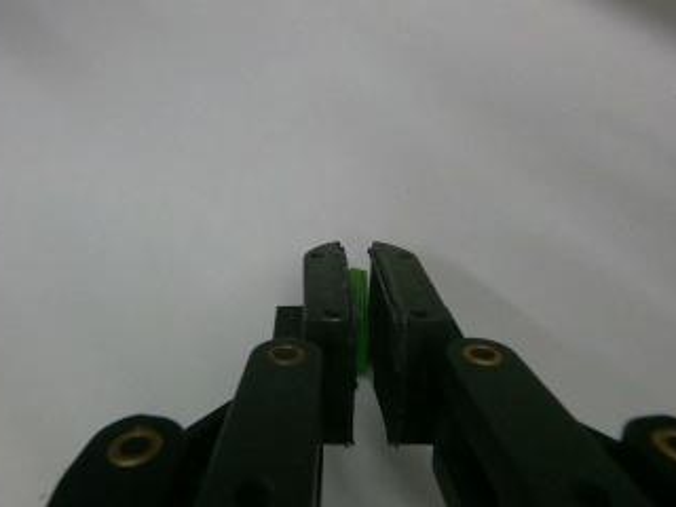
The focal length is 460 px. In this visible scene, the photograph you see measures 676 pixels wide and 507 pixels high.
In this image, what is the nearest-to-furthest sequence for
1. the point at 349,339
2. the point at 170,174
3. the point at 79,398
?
1. the point at 349,339
2. the point at 79,398
3. the point at 170,174

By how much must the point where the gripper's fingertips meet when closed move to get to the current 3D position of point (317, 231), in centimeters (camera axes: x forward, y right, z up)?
(1.0, -0.9, 1.2)

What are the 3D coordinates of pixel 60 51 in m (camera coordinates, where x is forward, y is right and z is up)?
(0.152, -0.095, 0.069)

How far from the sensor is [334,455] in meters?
0.10

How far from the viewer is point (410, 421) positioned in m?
0.07

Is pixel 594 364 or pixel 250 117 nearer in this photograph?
pixel 594 364

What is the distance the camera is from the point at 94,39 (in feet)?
0.51

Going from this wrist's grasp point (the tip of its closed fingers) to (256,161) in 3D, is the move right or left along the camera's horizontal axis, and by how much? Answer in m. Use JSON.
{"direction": "left", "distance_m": 0.027}

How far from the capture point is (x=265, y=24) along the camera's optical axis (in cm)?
15.4

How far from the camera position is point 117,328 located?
0.11 metres

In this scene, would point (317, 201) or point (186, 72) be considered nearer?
point (317, 201)

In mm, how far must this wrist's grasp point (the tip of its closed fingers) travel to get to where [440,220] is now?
30

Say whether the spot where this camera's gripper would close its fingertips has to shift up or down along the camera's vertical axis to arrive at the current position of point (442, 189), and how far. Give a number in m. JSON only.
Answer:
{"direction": "up", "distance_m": 0.024}

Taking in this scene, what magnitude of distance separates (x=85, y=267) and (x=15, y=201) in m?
0.03

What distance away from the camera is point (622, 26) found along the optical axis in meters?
0.15

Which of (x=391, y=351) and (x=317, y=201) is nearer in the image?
(x=391, y=351)

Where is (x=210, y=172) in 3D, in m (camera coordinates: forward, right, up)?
(0.131, -0.037, 0.023)

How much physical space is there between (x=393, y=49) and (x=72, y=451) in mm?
143

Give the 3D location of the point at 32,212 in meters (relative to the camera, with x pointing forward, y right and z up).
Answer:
(0.127, -0.088, 0.012)

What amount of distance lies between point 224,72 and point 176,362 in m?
0.09

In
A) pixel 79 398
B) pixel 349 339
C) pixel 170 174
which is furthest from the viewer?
pixel 170 174

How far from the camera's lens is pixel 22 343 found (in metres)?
0.11

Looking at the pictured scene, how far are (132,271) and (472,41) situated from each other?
0.408 feet

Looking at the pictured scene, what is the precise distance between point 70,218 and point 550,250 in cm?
13.0

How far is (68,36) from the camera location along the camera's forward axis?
15.5 cm

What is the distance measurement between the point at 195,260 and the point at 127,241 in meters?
0.02

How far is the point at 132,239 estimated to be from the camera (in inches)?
4.85
